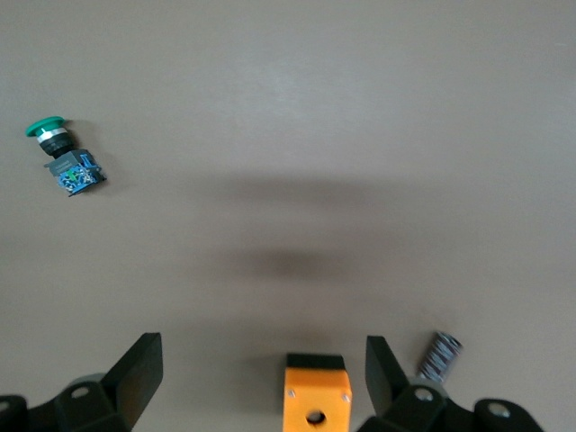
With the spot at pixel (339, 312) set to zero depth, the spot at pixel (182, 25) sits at -2.8 inches.
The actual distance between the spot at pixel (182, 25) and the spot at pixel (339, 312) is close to 14.2 inches.
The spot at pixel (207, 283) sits 16.4 inches from the camera.
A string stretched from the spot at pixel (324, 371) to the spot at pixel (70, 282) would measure 12.7 inches.
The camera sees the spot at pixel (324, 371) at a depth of 16.1 inches.
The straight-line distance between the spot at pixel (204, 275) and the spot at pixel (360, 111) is 10.1 inches.
